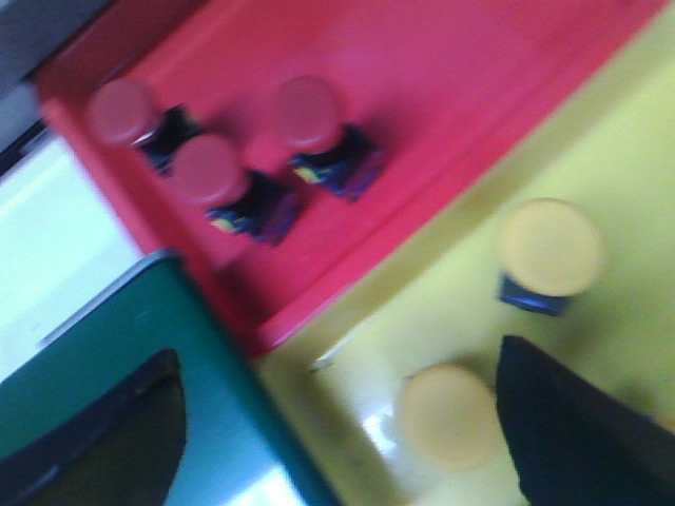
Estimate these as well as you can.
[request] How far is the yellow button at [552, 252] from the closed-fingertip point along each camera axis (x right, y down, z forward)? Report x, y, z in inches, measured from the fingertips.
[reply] (3.1, -1.1, 3.1)
